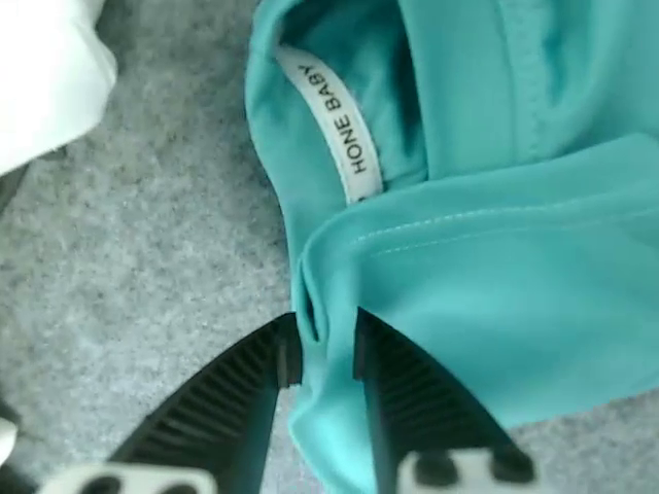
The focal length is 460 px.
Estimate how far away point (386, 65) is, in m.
0.116
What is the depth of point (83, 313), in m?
0.152
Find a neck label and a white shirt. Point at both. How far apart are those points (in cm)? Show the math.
Neck label: at (346, 129), depth ≈ 11.8 cm
White shirt: at (42, 73), depth ≈ 9.3 cm
Gap across the image ≈ 6.2 cm
Depth gap = 11.8 - 9.3 = 2.5 cm
Total distance = √(gap across the image² + depth gap²) = √(6.2² + 2.5²) = 6.7 cm
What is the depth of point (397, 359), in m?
0.108
